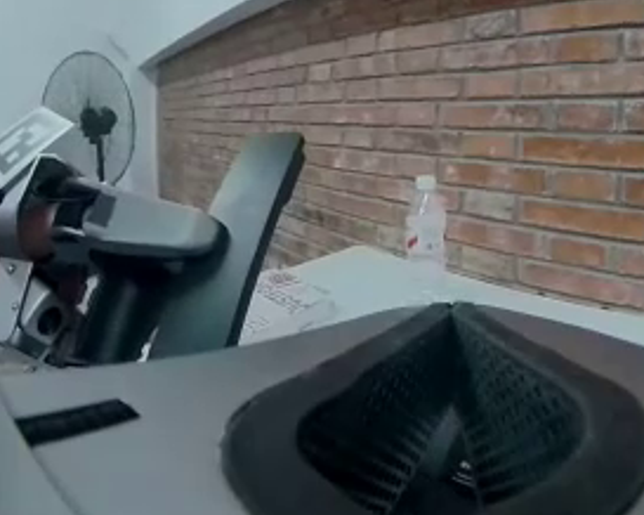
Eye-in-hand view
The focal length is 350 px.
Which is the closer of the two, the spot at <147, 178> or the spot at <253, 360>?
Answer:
The spot at <253, 360>
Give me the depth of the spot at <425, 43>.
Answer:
25.1 in
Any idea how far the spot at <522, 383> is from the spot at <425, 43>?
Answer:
29.5 in
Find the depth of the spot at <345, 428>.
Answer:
3.2 in
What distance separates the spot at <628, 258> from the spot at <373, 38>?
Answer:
29.0 in
